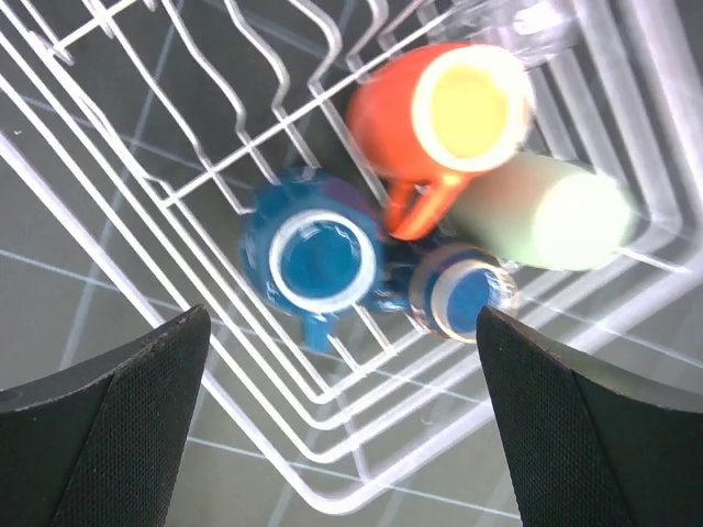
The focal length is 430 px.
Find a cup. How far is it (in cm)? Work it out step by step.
Location: (540, 211)
Edge pixels: (528, 265), (558, 160)
Span in the image = √((558 − 528)² + (265 − 160)²) = 109 px
True span ≈ 6.2 cm
Distance from the camera = focal length × true span / span in the image = 430 × 6.2 / 109 = 24.5 cm
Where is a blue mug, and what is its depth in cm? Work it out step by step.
Location: (441, 280)
Edge pixels: (431, 330), (466, 244)
Span in the image = √((466 − 431)² + (330 − 244)²) = 93 px
True span ≈ 5.8 cm
Distance from the camera = focal length × true span / span in the image = 430 × 5.8 / 93 = 26.8 cm
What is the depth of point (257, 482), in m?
0.385
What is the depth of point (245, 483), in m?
0.383
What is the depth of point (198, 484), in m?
0.376
